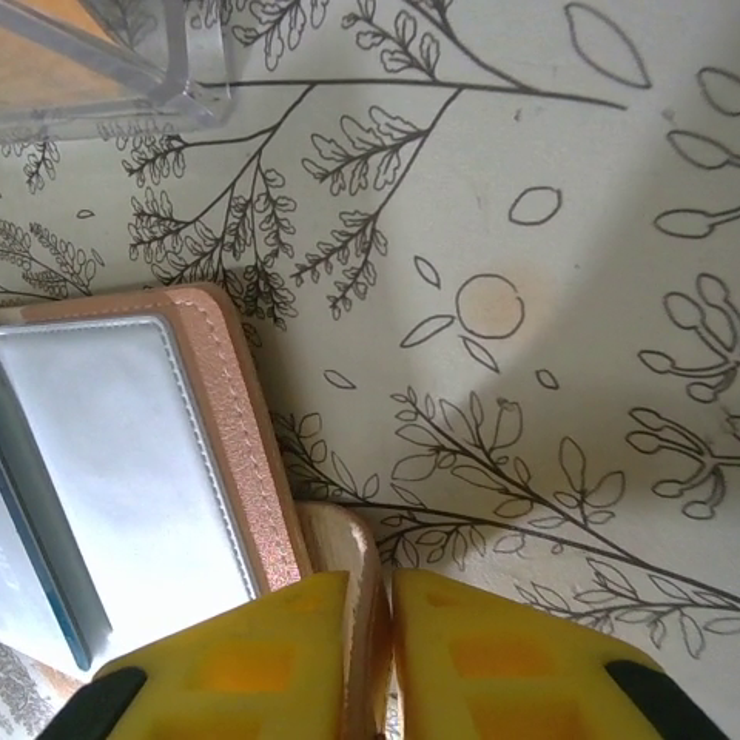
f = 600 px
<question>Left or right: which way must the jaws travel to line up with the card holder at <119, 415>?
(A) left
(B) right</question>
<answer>A</answer>
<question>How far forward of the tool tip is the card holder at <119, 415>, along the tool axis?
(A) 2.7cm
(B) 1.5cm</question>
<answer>A</answer>
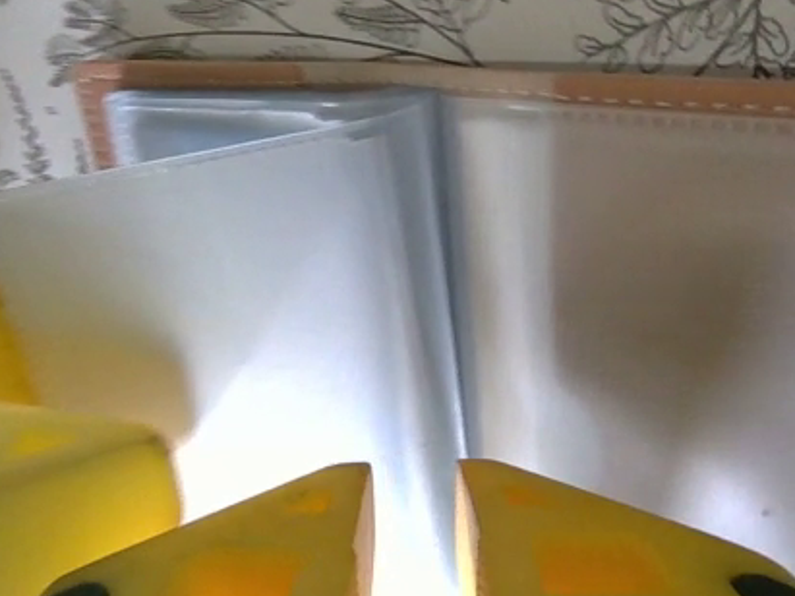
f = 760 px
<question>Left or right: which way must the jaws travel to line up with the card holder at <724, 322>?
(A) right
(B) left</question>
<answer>A</answer>
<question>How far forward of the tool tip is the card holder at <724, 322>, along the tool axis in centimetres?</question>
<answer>0.9cm</answer>
